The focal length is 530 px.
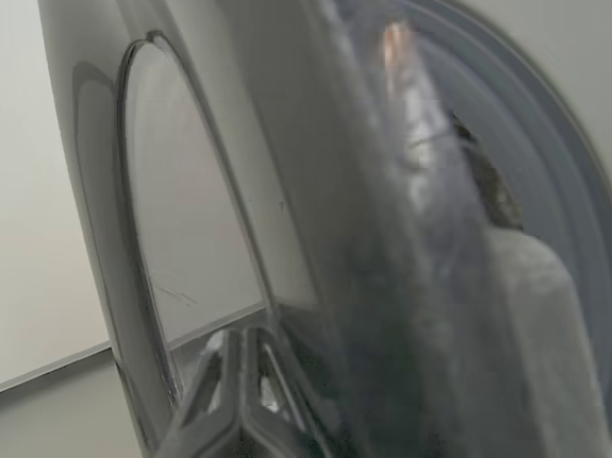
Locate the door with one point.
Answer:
(335, 214)

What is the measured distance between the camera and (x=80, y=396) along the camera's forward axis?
4.049ft

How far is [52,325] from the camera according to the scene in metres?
1.22

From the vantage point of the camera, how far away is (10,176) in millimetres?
1097

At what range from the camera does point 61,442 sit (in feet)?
3.41
